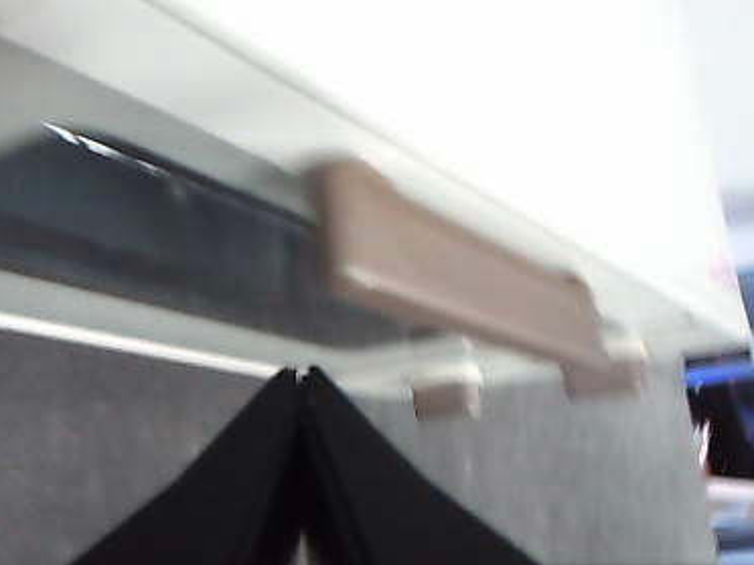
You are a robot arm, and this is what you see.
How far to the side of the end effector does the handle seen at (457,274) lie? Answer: 3.6 centimeters right
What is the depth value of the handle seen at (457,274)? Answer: 21.7 centimeters
